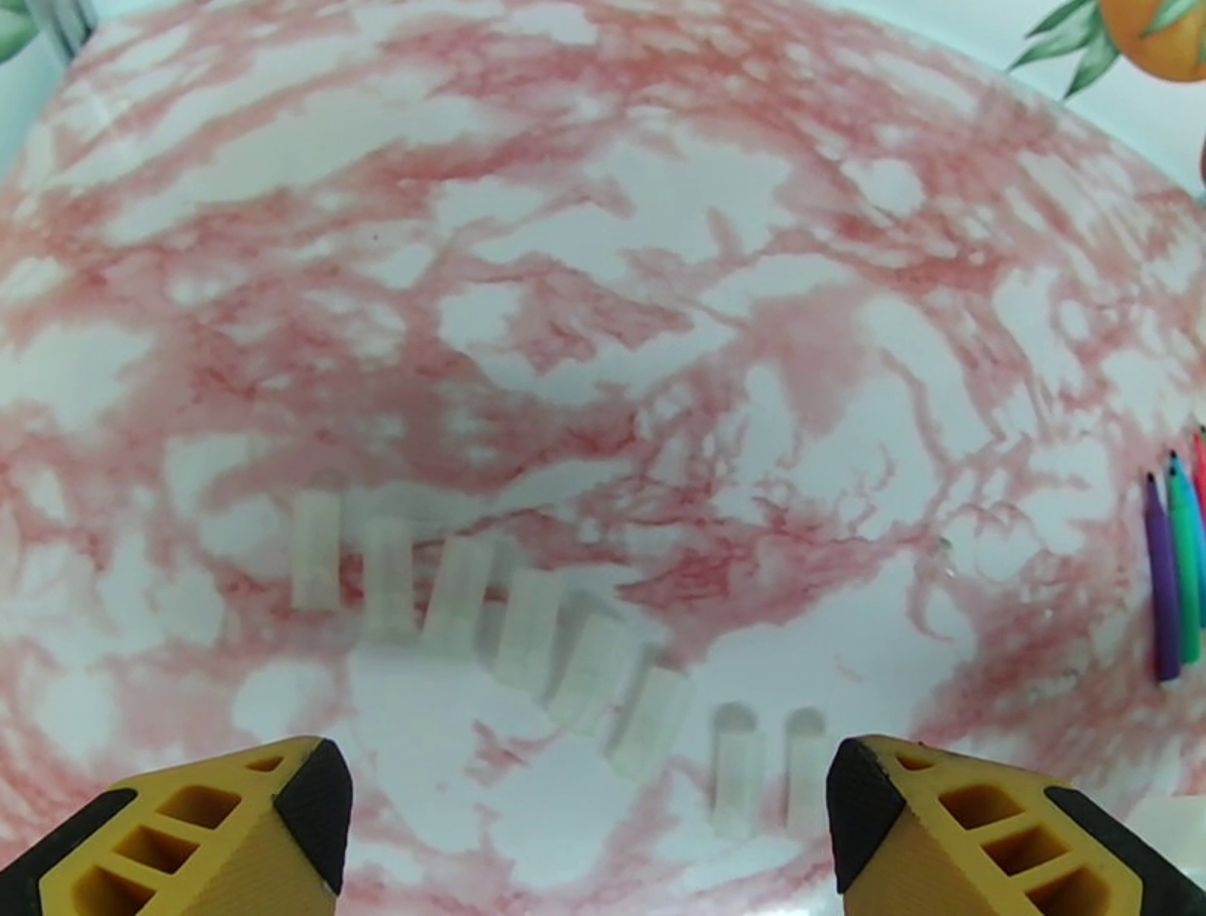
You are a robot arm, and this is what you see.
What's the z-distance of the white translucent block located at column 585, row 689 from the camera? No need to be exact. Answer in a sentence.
Measured from the camera, the white translucent block located at column 585, row 689 is 19cm away.

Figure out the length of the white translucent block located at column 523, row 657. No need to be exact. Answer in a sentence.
Physically, the white translucent block located at column 523, row 657 is about 4cm in length.

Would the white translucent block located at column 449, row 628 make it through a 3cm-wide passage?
Yep.

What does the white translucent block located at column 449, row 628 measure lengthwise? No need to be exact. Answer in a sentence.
Physically, the white translucent block located at column 449, row 628 is about 4cm in length.

